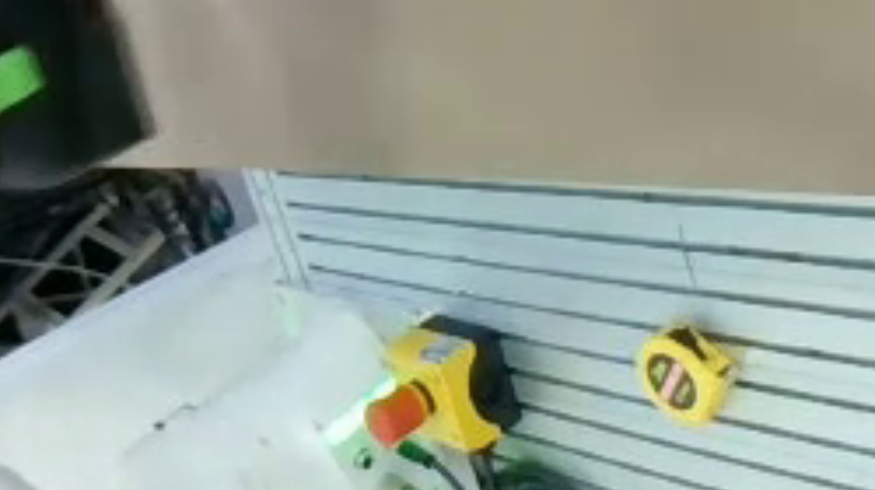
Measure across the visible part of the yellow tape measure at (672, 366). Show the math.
Actual size ≈ 5.9 cm
Endpoints: (643, 347), (721, 399)
Apparent size = √((721 − 643)² + (399 − 347)²) = 94 px
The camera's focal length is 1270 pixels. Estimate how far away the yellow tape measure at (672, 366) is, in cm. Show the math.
Depth = focal length × actual size / apparent size = 1270 × 5.9 / 94 = 79.7 cm
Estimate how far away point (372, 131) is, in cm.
65.7
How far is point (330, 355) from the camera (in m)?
1.015
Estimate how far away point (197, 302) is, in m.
2.149
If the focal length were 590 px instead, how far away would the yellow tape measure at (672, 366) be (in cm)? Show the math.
Depth = focal length × actual size / apparent size = 590 × 5.9 / 94 = 37.0 cm
